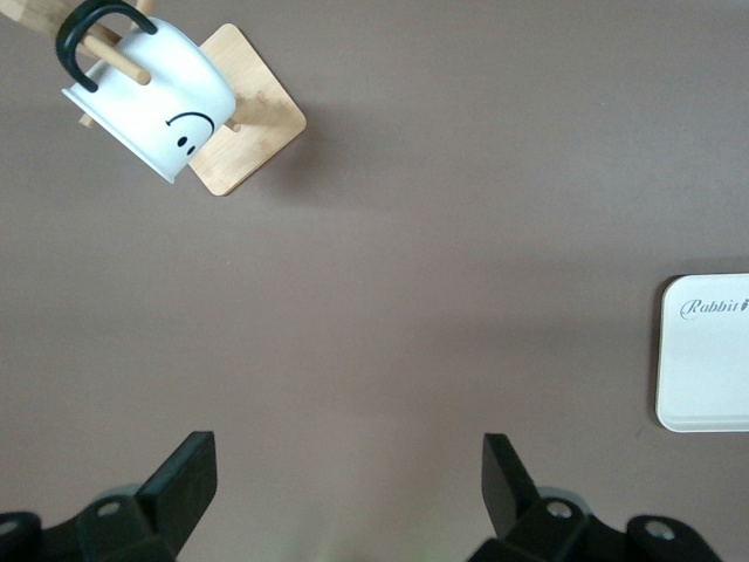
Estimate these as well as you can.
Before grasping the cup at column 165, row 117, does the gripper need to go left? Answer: yep
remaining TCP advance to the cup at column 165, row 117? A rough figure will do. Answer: 0.18 m
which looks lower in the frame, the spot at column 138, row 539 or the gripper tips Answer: the spot at column 138, row 539
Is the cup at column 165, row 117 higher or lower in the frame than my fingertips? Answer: higher
